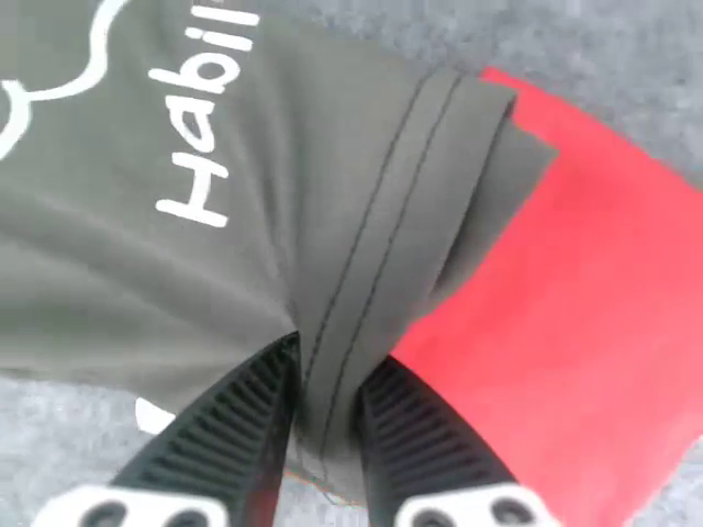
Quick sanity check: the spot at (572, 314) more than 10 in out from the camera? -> nope
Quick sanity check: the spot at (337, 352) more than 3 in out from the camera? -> yep
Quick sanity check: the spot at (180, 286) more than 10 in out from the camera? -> nope
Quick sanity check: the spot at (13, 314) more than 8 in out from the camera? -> nope
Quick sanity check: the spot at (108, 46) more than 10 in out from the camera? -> nope
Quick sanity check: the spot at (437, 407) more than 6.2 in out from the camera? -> nope
